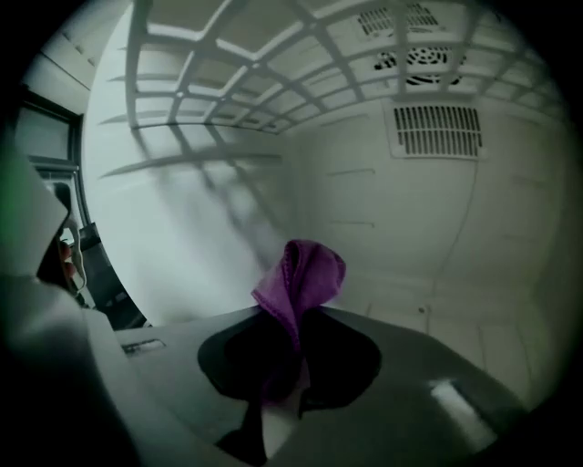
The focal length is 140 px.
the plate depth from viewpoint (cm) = Not in frame
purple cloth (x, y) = (300, 274)
